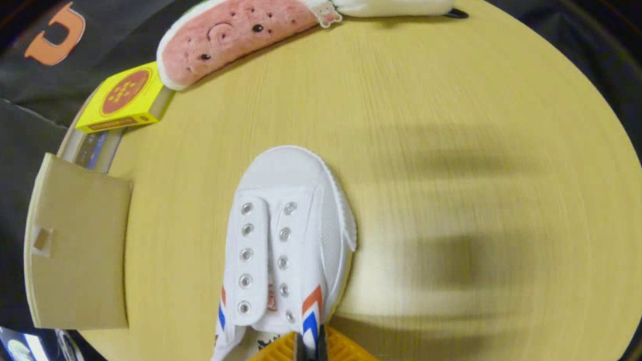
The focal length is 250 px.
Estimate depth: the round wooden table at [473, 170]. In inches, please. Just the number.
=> 6.2
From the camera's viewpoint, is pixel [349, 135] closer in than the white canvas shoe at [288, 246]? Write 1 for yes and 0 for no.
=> 0
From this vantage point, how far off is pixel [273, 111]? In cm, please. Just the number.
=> 25.4
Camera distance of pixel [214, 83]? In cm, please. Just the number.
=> 34.0
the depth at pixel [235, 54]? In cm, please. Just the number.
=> 30.1
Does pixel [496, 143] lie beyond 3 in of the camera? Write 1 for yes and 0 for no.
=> 1
